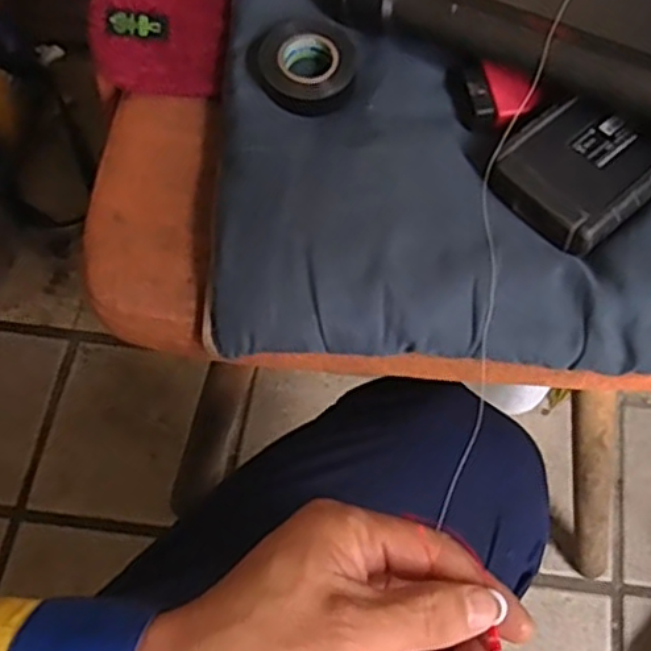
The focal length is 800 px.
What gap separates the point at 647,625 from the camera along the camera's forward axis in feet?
2.53

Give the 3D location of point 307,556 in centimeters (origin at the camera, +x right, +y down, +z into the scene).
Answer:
(-0.7, 8.7, 30.2)

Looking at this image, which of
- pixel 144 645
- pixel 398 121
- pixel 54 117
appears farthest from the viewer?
pixel 54 117

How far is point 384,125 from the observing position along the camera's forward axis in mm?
513

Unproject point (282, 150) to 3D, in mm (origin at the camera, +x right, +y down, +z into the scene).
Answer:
(-26, -108, 503)

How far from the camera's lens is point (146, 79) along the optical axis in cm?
56.0

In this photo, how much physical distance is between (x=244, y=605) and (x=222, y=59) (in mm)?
389

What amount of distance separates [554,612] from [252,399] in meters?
0.40

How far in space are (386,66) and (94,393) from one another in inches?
21.68

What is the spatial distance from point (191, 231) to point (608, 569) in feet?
1.84

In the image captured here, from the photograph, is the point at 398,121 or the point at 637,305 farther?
the point at 398,121

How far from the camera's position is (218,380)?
690mm

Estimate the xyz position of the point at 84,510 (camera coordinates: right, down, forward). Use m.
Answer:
(-0.256, 0.199, 0.875)

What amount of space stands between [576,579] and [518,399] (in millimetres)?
194

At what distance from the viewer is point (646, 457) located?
0.86 meters

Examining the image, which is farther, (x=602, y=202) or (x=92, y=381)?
(x=92, y=381)

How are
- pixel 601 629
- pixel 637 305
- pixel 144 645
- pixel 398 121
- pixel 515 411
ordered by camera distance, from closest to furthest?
pixel 144 645
pixel 637 305
pixel 398 121
pixel 601 629
pixel 515 411

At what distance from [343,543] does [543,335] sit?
0.664 ft

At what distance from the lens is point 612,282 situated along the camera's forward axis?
17.91 inches

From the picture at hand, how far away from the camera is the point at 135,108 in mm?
564

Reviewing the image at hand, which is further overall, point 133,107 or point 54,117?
point 54,117

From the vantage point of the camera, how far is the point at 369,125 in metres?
0.51

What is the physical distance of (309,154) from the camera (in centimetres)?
50.2
